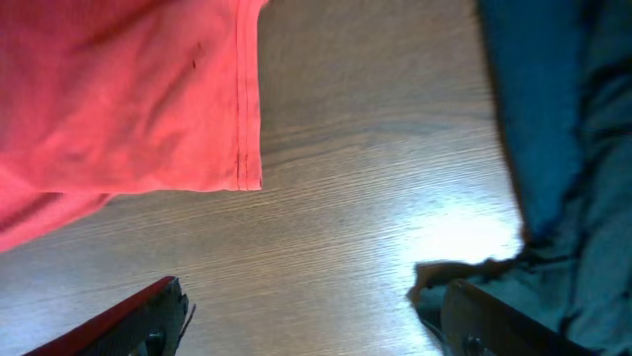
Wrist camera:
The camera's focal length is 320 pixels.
Prompt: I'm trying to aim at the dark garment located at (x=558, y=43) — tell me the sideways and up/down shift. Round it.
Response: Right by 6 in / up by 3 in

Prompt: how much further does the gripper need to advance to be level with the dark garment
Round it.
Response: Approx. 6 in

